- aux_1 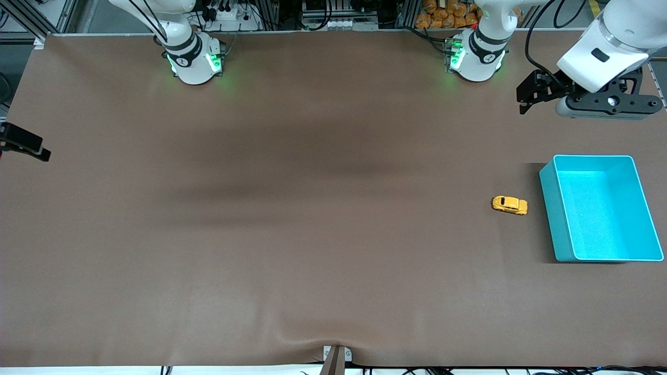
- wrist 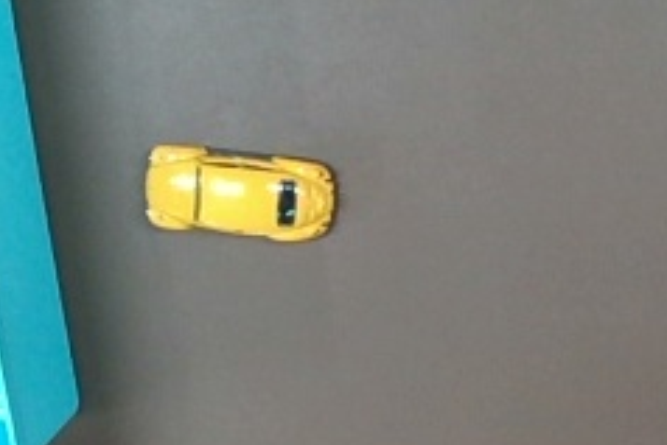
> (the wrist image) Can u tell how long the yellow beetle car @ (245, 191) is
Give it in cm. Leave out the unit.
10.8
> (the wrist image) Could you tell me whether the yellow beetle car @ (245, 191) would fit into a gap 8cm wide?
Yes.
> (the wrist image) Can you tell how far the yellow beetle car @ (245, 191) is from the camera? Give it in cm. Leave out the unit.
59.6
